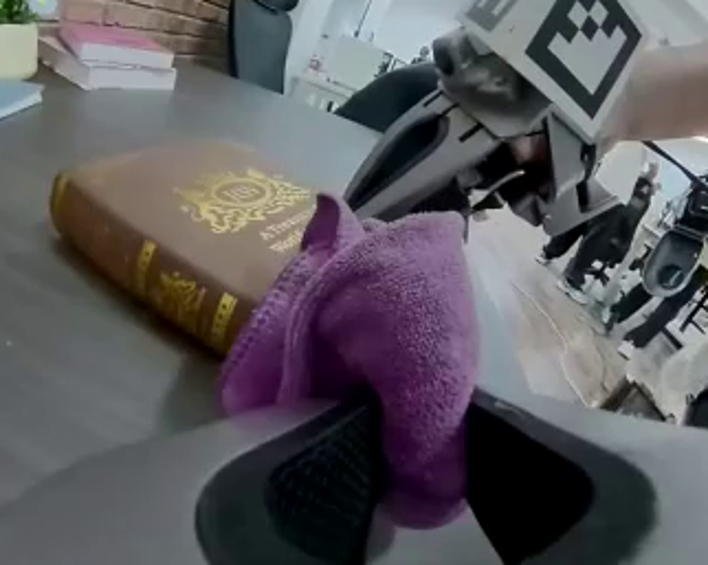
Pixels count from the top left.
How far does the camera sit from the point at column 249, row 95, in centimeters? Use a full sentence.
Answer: In this image, the depth of the point at column 249, row 95 is roughly 67.5 centimeters.
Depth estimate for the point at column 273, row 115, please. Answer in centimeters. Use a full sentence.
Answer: The depth of the point at column 273, row 115 is 59.5 centimeters.
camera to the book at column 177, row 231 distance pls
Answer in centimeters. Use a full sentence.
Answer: The range from the camera to the book at column 177, row 231 is 15.6 centimeters.
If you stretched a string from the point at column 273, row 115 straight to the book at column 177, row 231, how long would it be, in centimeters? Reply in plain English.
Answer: Straight-line distance, the point at column 273, row 115 to the book at column 177, row 231: 53.5 centimeters.
